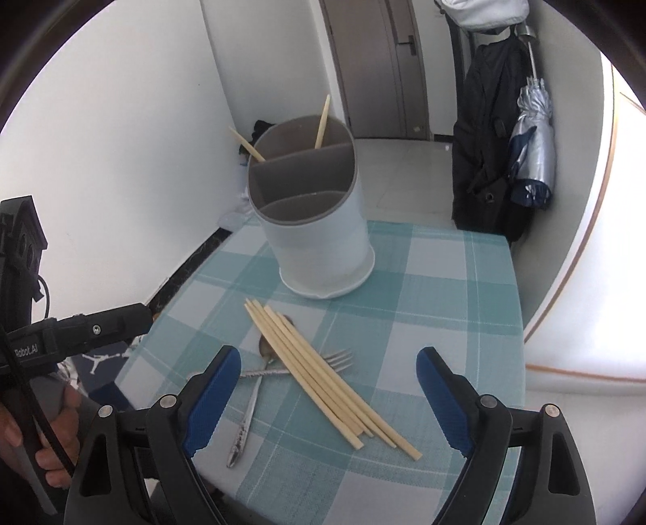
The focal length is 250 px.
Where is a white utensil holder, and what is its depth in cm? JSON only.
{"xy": [319, 242], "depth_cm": 21.9}
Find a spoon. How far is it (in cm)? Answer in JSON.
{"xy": [252, 400], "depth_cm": 19.8}
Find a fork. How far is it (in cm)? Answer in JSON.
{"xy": [335, 358], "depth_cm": 21.9}
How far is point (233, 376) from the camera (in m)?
0.10
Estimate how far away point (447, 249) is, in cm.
29.4
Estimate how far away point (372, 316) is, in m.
0.25
